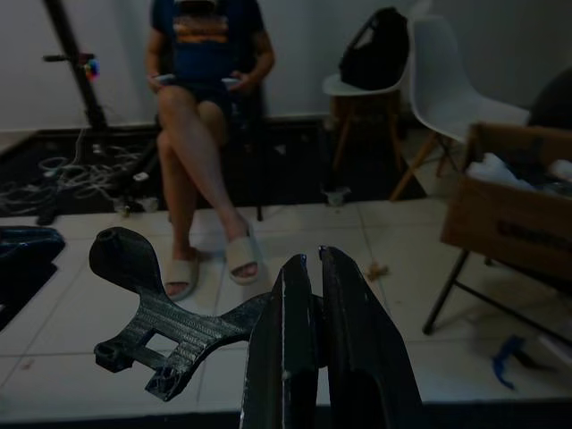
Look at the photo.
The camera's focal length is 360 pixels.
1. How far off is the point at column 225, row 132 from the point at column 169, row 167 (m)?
Approximately 0.241 m.
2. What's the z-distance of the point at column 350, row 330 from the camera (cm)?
It's 7.2 cm away.
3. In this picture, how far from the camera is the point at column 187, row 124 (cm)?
The depth is 103.9 cm.
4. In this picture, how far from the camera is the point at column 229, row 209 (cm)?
The depth is 107.9 cm.
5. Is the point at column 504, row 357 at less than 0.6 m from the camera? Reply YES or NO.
NO
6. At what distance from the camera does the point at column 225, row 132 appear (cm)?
122.1 cm from the camera.
